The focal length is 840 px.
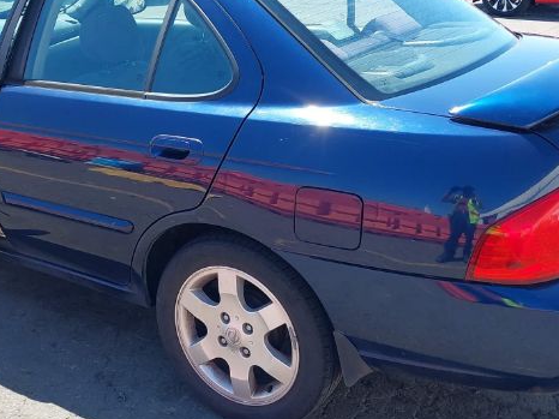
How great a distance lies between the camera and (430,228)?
2454 mm

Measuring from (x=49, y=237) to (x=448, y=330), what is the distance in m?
1.63

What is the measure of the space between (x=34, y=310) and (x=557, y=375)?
2.34 metres

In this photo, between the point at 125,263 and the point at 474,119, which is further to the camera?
the point at 125,263

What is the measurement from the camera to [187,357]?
3102 mm

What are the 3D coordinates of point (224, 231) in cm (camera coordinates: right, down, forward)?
(-18, 7, 283)

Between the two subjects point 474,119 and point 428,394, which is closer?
point 474,119

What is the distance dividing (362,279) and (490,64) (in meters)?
1.09

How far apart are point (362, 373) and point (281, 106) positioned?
0.90m

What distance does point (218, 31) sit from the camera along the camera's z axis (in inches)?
113

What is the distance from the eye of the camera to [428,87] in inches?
112

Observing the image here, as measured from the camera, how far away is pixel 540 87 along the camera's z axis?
2675 mm

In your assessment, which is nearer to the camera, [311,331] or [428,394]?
[311,331]

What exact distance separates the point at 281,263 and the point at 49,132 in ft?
3.56

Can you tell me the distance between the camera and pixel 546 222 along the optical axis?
244 cm

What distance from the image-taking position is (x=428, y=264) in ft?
8.15

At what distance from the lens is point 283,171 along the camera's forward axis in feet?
8.61

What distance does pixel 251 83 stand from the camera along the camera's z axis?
277 cm

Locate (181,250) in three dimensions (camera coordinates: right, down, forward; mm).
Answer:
(-345, 144, 2957)

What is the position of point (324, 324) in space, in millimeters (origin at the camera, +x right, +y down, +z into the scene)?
(141, 366, 2742)

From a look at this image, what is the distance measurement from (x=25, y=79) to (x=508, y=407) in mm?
2237
